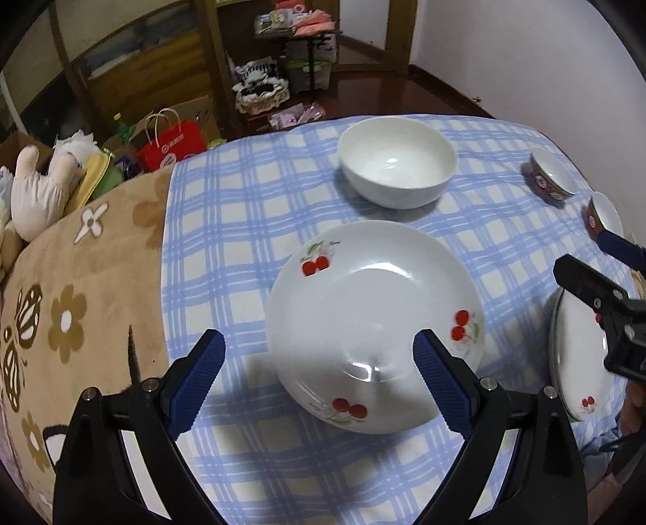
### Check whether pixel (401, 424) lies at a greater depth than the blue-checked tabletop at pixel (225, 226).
no

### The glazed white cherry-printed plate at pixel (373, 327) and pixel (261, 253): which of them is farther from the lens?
pixel (261, 253)

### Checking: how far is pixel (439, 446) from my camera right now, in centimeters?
15.7cm

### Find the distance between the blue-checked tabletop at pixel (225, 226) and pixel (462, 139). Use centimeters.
40.7cm

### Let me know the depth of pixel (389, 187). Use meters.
0.219m

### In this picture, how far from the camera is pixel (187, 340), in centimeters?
20.0cm

